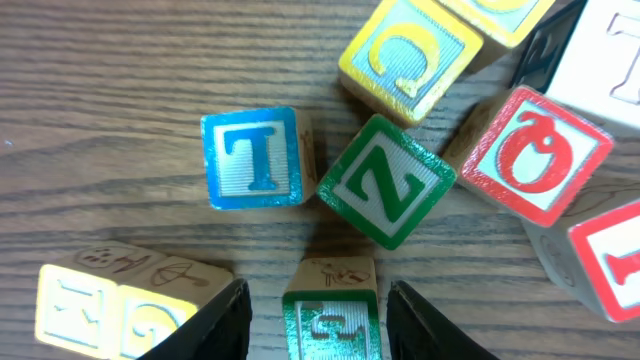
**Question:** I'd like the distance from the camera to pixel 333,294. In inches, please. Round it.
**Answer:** 4 in or so.

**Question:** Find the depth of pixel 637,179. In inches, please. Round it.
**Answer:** 4 in from the camera.

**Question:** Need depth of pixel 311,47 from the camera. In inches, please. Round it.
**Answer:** Pixel 311,47 sits about 5 in away.

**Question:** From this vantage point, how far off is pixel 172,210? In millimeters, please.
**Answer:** Around 137 mm.

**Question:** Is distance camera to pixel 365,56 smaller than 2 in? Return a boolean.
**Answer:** false

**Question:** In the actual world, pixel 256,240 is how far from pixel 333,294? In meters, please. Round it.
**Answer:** It's about 0.05 m.

